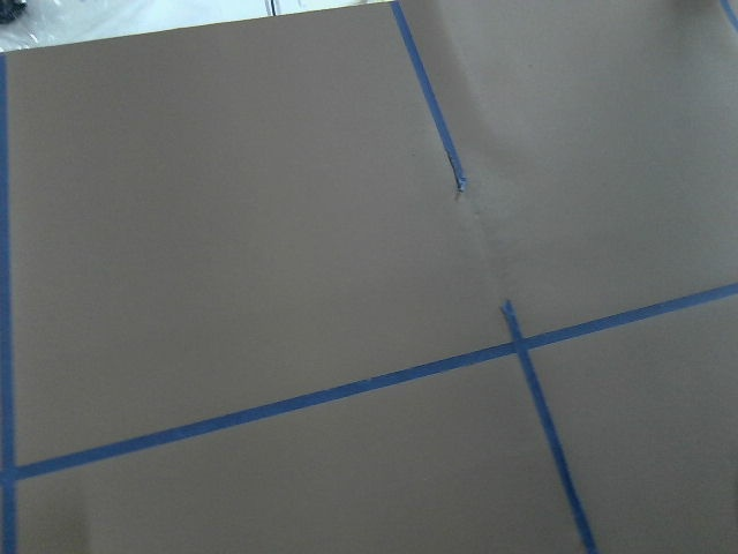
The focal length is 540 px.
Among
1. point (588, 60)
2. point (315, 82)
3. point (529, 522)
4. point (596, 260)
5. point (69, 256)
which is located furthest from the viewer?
point (588, 60)

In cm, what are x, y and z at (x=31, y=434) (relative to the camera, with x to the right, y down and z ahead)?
(-24.7, 11.3, 39.0)

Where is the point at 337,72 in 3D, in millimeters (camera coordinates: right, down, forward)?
(-32, -208, 537)

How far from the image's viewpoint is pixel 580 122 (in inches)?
21.37

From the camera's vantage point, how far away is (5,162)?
466 mm

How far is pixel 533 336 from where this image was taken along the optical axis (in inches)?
17.99

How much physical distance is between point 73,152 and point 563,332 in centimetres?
45.8

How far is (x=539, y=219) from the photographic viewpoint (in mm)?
499

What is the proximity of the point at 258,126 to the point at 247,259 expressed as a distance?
136 mm

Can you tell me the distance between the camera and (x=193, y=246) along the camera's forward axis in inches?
17.93

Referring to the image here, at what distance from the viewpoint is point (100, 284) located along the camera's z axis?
43.6 cm

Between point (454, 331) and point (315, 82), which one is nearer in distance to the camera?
point (454, 331)

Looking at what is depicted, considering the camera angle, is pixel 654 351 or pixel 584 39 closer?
pixel 654 351

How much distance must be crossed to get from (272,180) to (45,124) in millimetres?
211

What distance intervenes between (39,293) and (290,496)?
0.838 feet

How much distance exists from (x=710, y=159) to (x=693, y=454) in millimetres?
296

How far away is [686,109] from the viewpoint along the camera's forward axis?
1.845 feet

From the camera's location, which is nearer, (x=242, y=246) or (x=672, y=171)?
(x=242, y=246)

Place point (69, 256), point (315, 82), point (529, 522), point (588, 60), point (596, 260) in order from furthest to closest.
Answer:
point (588, 60) > point (315, 82) > point (596, 260) > point (69, 256) > point (529, 522)

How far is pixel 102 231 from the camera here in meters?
0.452

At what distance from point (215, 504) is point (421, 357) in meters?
0.191

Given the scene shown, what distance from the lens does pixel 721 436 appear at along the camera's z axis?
44.2cm

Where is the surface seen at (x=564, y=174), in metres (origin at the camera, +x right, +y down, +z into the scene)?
(0.189, -0.102, 0.519)
